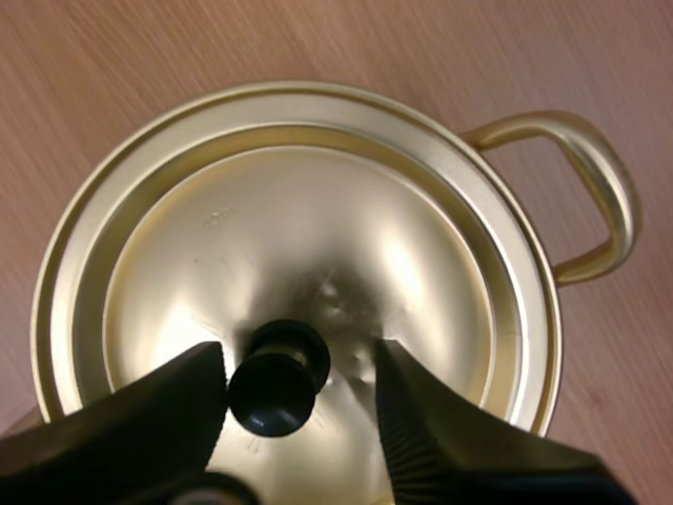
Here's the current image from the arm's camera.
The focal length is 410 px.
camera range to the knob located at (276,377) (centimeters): 10
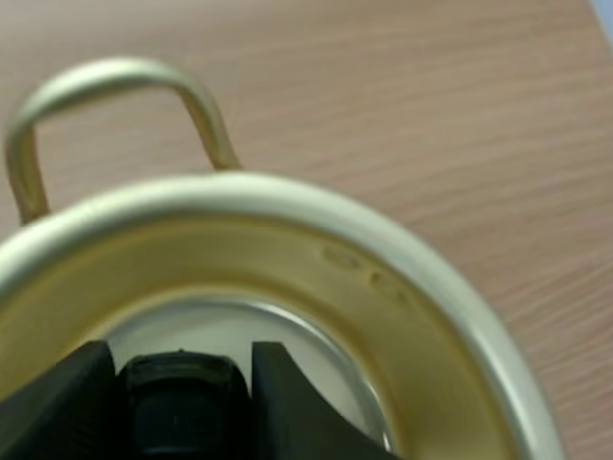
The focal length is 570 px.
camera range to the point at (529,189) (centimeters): 24
